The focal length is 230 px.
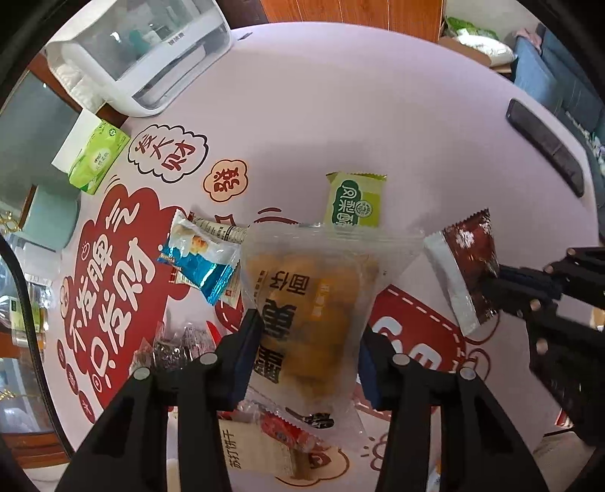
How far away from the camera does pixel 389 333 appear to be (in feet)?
0.510

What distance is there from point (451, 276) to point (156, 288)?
0.854 feet

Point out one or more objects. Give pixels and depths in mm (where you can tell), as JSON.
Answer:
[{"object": "blue packet", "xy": [200, 257], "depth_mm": 164}, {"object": "pink table", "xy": [340, 95], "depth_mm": 218}, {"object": "white appliance", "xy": [140, 57]}, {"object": "green tissue pack", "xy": [98, 155]}, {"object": "green snack packet", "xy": [356, 201], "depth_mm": 166}]

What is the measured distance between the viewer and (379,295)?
0.537ft

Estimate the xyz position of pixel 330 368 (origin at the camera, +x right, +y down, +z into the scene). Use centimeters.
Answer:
(1.3, 5.1, 9.7)

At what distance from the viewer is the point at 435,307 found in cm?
15.2

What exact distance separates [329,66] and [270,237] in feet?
0.901

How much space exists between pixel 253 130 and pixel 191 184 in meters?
0.092

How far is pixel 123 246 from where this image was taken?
236 millimetres

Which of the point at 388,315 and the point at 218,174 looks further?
the point at 218,174

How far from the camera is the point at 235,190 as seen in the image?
0.213 meters

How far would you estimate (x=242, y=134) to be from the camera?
0.757 ft

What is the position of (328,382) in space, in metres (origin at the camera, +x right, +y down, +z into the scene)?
(0.013, 0.059, 0.097)

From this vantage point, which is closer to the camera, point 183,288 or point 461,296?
point 461,296

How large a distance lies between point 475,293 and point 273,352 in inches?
5.24

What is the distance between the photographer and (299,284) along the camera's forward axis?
0.362 feet

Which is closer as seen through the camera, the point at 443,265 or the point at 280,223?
the point at 443,265

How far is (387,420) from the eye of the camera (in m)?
0.137
